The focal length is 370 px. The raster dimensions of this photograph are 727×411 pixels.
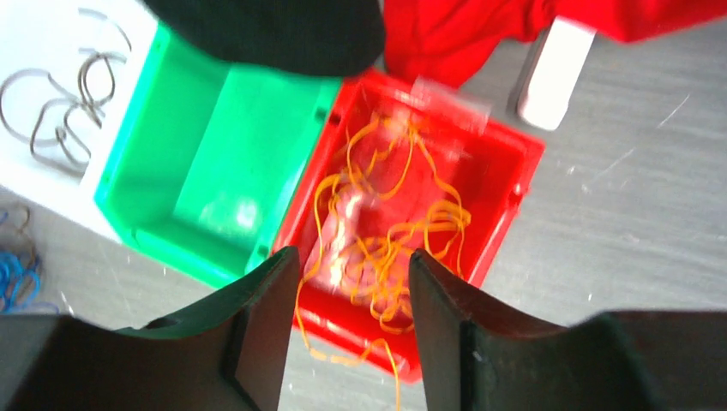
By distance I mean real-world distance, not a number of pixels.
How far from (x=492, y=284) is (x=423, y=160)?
0.109m

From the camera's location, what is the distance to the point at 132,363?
0.045 m

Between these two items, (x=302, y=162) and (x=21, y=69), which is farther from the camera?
(x=21, y=69)

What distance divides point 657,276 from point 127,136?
1.245 ft

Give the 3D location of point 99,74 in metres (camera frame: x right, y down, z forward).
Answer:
(-0.219, -0.114, 0.309)

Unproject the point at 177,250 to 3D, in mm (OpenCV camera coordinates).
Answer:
(-131, 29, 267)

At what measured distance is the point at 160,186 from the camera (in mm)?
278

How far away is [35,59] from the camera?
27.1cm

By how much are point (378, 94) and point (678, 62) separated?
0.744 ft

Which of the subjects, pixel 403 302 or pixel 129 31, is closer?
pixel 403 302

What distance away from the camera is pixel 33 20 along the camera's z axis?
26.0cm

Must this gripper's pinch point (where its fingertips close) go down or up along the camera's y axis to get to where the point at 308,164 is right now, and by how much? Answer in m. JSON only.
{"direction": "up", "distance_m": 0.045}

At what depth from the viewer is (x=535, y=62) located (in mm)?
260

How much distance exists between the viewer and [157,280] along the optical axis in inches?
12.41

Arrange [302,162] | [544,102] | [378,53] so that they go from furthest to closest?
1. [544,102]
2. [302,162]
3. [378,53]

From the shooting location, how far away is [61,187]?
0.912 ft

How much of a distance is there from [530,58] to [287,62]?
20.6 centimetres

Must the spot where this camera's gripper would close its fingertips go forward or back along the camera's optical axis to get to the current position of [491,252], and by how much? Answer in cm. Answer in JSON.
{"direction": "forward", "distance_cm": 6.3}

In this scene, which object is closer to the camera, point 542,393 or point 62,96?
point 542,393

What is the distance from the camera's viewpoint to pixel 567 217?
0.276 metres

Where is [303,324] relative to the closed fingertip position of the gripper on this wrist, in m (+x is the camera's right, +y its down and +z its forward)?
(-0.033, 0.058, 0.096)

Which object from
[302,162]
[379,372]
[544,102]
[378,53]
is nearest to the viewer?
[378,53]

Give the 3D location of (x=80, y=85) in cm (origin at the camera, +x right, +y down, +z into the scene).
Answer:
(-23.3, -10.4, 30.6)

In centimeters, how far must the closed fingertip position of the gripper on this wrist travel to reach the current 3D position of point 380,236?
14.0

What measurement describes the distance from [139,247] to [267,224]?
12.1 centimetres

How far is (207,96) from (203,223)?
0.337ft

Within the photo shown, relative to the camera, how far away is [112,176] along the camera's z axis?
0.231 m
